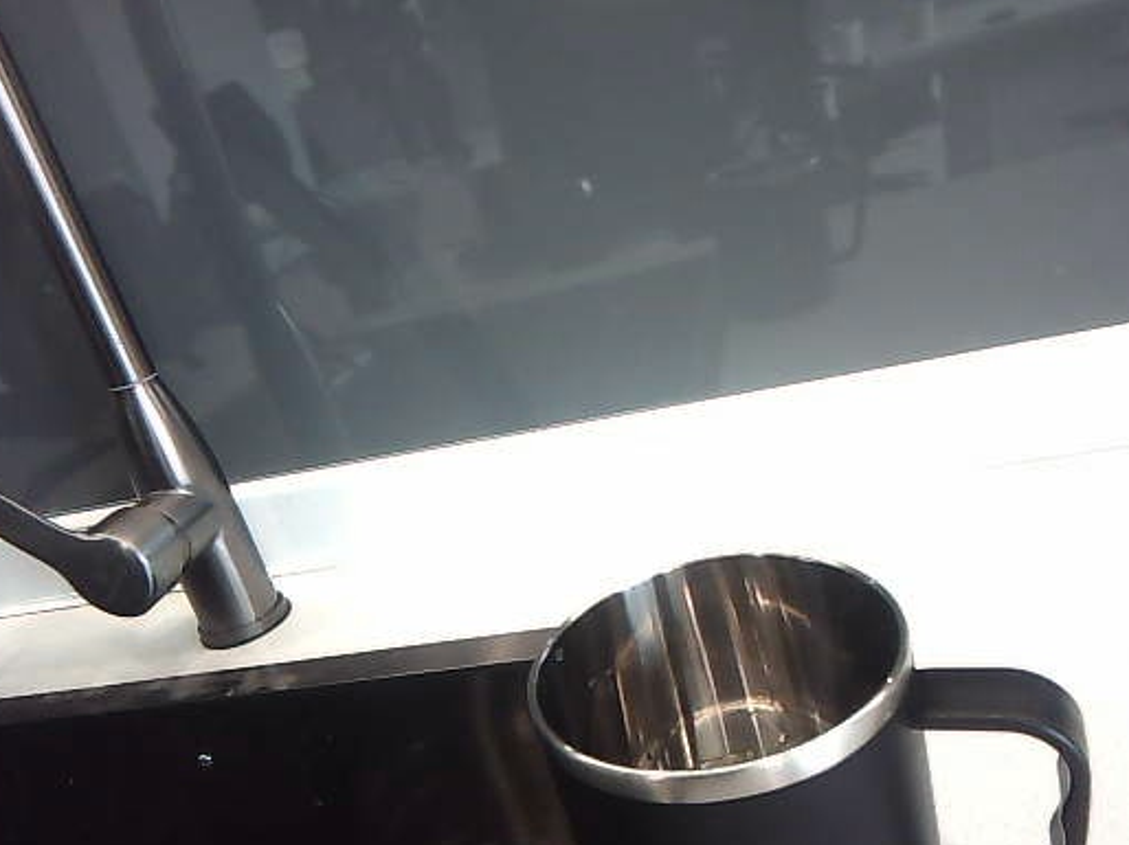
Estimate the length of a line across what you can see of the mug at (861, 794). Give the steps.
Physical span ≈ 10.5 cm
Endpoints: (561, 794), (1088, 794)
Apparent span = 1088 − 561 = 527 px
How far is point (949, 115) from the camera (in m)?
0.445
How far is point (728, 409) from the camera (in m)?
0.513
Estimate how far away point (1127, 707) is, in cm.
33.2
